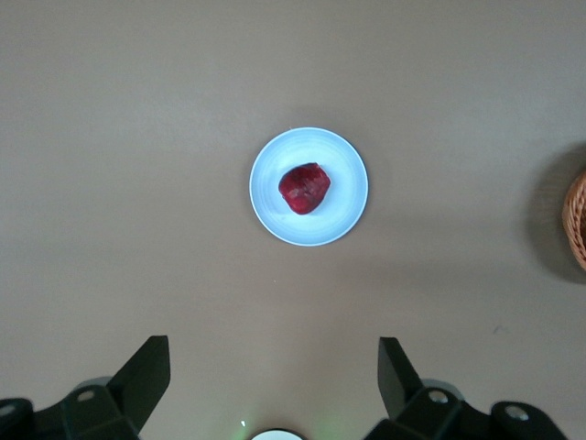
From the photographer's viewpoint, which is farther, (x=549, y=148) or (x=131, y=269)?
(x=131, y=269)

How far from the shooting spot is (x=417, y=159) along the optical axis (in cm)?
60.3

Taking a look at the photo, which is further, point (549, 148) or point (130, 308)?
point (130, 308)

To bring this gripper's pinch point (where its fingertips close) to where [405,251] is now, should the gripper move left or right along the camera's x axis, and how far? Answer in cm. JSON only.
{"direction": "right", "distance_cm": 20.5}

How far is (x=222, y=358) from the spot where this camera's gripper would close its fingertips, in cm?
57.9

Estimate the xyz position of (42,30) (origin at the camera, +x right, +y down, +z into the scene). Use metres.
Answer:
(-0.437, -0.333, 0.608)

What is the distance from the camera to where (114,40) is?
60.2 centimetres

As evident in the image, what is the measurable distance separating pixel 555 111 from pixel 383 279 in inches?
15.54

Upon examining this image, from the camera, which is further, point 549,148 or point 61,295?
point 61,295

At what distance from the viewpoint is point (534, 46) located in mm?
561

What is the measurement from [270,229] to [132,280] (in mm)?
291

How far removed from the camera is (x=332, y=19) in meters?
0.574

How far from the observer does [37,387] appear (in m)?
0.730

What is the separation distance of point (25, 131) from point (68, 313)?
353mm

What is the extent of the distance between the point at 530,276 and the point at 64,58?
904 mm

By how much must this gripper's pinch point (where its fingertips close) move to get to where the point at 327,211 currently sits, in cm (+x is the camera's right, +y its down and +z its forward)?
(6.5, -8.4, 45.4)

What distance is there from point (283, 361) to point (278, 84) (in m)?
0.507

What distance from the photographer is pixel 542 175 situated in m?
0.593

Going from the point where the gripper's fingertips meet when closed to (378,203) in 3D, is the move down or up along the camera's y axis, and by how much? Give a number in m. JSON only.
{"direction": "up", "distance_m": 0.097}

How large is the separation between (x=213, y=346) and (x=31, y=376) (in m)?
0.395

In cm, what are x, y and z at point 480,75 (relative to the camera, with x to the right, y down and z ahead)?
(30.0, -24.1, 57.3)

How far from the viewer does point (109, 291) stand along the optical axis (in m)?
0.682

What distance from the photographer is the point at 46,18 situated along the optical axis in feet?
1.982

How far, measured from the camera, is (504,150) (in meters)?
0.590

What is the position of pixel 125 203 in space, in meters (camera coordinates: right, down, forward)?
(-0.313, -0.038, 0.650)
